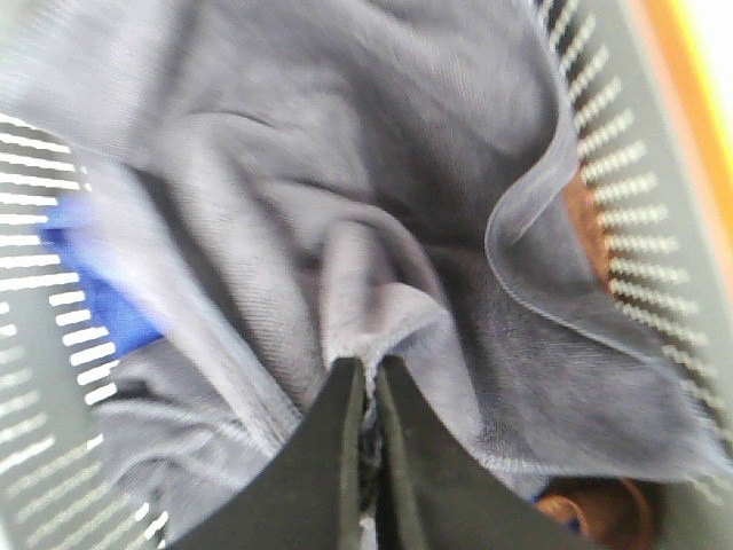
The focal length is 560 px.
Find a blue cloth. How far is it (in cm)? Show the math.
Position in the image: (131, 329)
Opposite edges: (56, 206), (137, 349)
Span in the image = √((137 - 56)² + (349 - 206)²) = 164 px
True span ≈ 8.0 cm
Depth = focal length · true span / span in the image = 560 · 8.0 / 164 = 27.3 cm
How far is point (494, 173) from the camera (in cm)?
23.9
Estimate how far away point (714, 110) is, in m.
0.139
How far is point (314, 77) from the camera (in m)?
0.262
